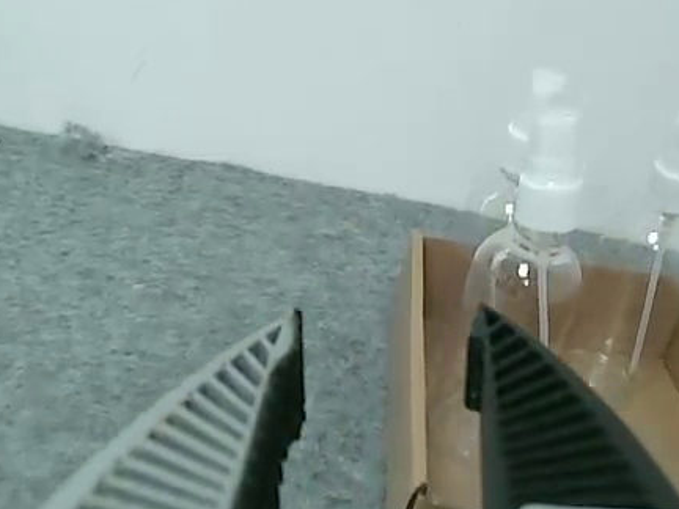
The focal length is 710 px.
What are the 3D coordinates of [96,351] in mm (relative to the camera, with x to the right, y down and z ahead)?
(-126, 50, 382)

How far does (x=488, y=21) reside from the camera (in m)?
0.487

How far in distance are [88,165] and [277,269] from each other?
0.171m

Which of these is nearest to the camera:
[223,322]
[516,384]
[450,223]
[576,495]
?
[576,495]

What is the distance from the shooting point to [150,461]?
0.093 m

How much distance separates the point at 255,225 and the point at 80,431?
0.637ft

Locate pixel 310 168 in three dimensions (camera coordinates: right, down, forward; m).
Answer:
(-0.024, -0.069, 0.572)

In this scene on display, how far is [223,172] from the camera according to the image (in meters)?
0.541

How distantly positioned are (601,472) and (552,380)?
2.0 cm

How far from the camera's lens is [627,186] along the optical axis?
54.3 centimetres

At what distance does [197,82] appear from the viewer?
54.0cm

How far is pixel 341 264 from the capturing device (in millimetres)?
470

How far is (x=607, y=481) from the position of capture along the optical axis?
90mm

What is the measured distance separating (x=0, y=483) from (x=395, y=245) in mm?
279

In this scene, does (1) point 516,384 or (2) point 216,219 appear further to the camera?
(2) point 216,219

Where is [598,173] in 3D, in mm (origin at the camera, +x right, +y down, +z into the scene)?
(202, -63, 542)

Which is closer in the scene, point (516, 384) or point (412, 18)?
point (516, 384)

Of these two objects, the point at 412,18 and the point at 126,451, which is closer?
the point at 126,451

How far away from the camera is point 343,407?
370 mm

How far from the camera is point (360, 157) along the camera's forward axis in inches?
22.17

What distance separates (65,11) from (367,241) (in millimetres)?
274

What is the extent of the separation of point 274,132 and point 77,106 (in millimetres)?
153

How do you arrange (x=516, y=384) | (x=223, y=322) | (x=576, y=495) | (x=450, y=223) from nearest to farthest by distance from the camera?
(x=576, y=495), (x=516, y=384), (x=223, y=322), (x=450, y=223)
